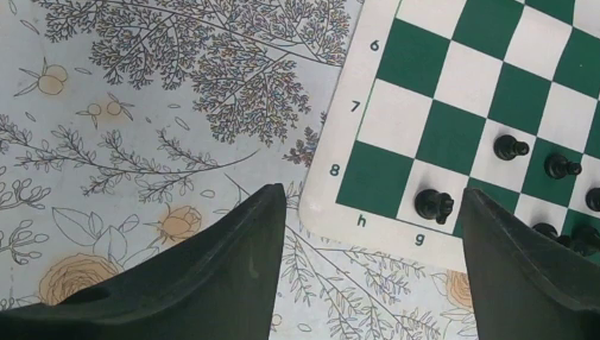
The camera depth at the surface at column 150, row 107 is 274 millimetres.
From the viewpoint of this photo, the surface at column 273, row 43 is 279 millimetres away.
The distance from the camera to the surface at column 300, row 231 is 289 millimetres.
A string stretched from the surface at column 64, row 209 to the surface at column 259, row 150 would measure 98 millimetres.
From the viewpoint of this photo, the surface at column 259, row 150 is 282 millimetres away.
Relative to the camera, the surface at column 64, row 209 sits at a depth of 273 millimetres.
The surface at column 421, row 109 is at a depth of 291 millimetres.
Looking through the camera, the surface at column 258, row 205 is about 129 millimetres away.
